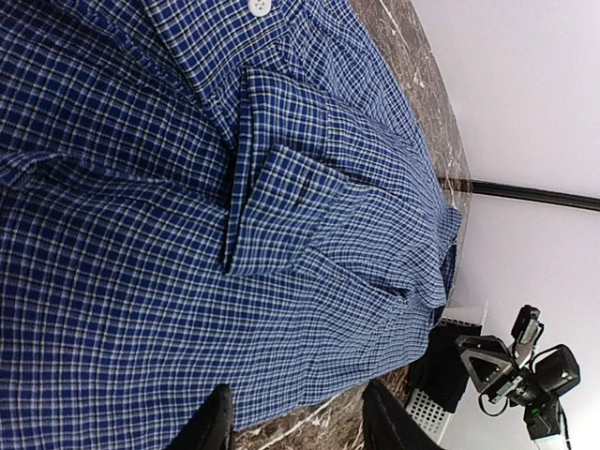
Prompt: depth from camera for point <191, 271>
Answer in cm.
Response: about 13.7 cm

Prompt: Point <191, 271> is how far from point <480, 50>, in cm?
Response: about 51.9 cm

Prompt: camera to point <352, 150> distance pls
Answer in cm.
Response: about 19.4 cm

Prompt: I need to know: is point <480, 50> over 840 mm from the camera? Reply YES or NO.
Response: NO

